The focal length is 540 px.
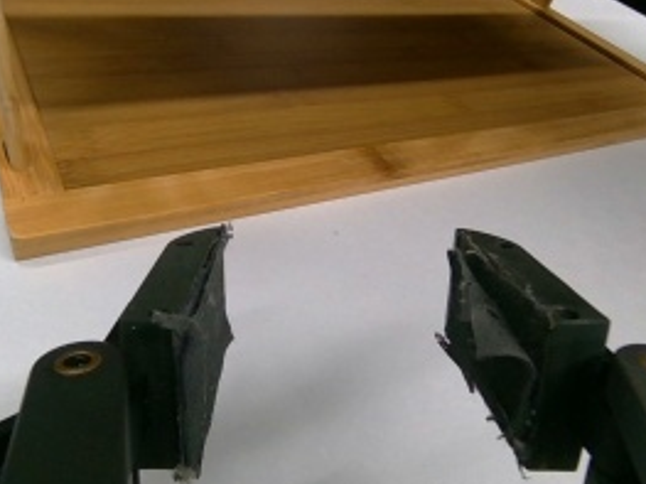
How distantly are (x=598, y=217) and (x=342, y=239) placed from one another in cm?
14.2

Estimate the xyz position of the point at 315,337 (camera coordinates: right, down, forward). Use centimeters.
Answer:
(-0.3, 3.2, 17.8)

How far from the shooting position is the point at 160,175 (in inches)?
8.28

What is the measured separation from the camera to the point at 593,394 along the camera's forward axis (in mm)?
77

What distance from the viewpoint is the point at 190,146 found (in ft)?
0.751

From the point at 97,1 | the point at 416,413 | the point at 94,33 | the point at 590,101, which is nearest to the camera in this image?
the point at 416,413

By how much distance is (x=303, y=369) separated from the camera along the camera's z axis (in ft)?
0.550

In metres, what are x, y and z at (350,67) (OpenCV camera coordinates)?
(0.016, -0.104, 0.319)

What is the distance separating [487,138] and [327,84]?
0.298 ft

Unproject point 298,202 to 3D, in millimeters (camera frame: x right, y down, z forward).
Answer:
(-11, -16, 221)

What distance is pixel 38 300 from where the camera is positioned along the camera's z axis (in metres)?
0.161

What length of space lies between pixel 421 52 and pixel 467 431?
26.8cm

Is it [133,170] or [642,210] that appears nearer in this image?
[133,170]

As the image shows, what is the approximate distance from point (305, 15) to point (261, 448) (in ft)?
0.981

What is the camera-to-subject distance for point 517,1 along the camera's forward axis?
1.623 feet

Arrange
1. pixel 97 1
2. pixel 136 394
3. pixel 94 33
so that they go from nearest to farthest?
pixel 136 394
pixel 94 33
pixel 97 1

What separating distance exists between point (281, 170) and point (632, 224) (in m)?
0.182

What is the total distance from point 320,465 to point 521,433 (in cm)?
8.0

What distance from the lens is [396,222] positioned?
232 mm

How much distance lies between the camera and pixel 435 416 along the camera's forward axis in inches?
6.60

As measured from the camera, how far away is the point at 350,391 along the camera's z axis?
0.166 m

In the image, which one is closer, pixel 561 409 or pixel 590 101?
pixel 561 409

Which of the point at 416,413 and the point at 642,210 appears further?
the point at 642,210
